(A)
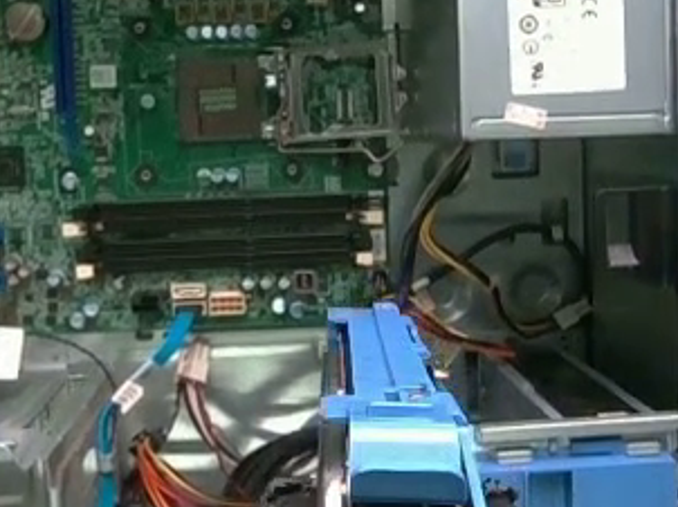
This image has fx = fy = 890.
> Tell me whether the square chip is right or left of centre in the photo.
Left.
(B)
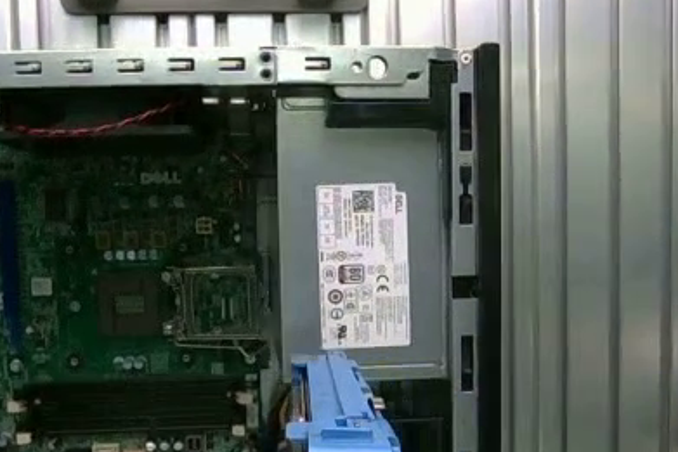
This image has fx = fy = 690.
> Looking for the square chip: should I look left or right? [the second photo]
Left.
